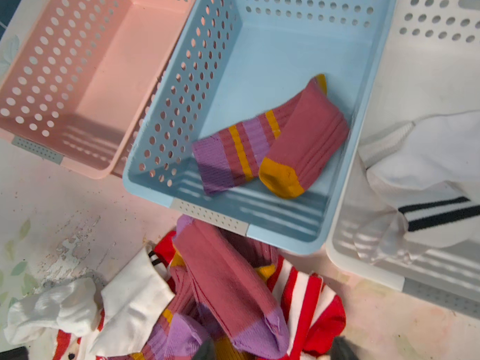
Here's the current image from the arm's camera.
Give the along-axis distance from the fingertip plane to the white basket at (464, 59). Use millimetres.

About 278 millimetres, forward only.

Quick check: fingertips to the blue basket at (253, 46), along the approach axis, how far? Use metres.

Something like 0.346 metres.

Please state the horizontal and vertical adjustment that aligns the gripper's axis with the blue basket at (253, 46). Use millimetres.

To line the gripper up with the blue basket at (253, 46) in its own frame, it should move 23 millimetres left and 139 millimetres up.

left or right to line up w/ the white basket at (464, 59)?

For the white basket at (464, 59), it's right.

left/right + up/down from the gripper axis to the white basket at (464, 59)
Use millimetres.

The gripper should go 241 millimetres right and 118 millimetres up.

